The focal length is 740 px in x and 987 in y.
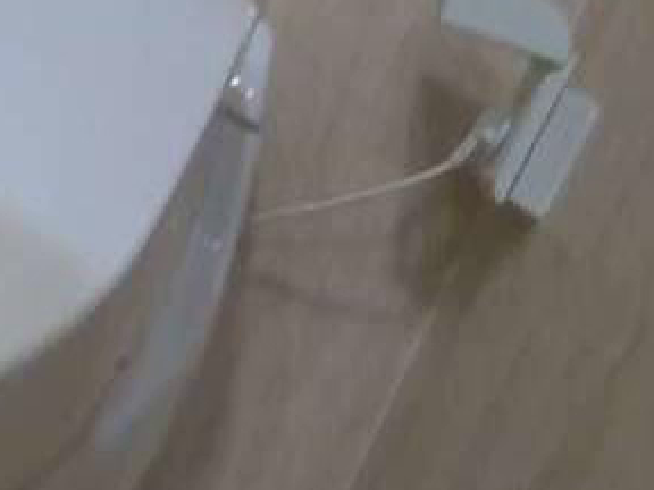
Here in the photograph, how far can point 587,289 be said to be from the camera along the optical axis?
67.1 centimetres

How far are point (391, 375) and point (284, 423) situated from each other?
0.121 meters

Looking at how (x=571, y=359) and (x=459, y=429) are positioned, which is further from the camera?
(x=459, y=429)

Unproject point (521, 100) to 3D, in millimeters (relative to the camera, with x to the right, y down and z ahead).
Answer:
(175, -99, 752)

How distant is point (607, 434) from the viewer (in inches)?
22.58

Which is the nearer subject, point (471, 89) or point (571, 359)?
point (571, 359)

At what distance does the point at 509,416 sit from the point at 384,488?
170mm

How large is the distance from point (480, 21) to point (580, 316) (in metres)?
0.213

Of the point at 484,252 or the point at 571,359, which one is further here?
the point at 484,252

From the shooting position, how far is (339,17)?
31.75 inches

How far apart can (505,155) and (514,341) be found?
0.134 m

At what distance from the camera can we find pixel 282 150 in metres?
0.811

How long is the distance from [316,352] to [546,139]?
0.270 meters

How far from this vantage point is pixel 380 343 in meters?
0.807

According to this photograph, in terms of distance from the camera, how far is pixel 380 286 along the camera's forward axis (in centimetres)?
80.4

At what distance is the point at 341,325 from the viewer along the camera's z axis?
804 millimetres

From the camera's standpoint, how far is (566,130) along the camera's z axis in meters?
0.716

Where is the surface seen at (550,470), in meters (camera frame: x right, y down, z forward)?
(0.175, 0.137, 0.619)

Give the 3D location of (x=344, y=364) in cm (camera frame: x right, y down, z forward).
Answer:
(1.6, 9.7, 80.5)

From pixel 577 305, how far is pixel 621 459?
5.77 inches

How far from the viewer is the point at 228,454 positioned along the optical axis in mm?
807
